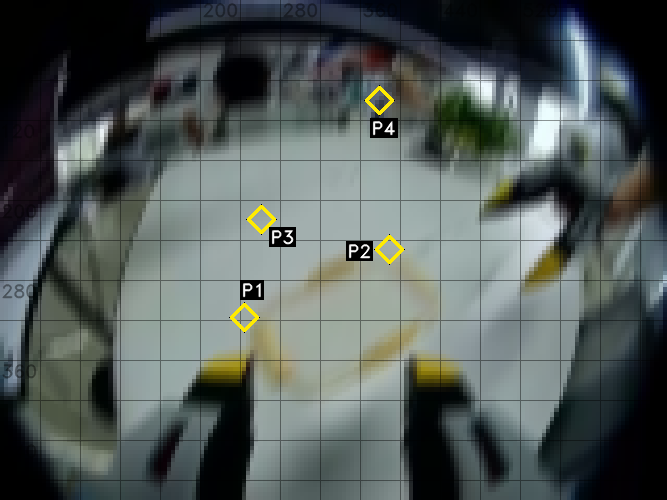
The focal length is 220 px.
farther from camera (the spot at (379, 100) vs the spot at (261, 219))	spot at (379, 100)
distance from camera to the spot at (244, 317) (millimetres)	211
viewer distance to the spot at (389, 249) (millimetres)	298
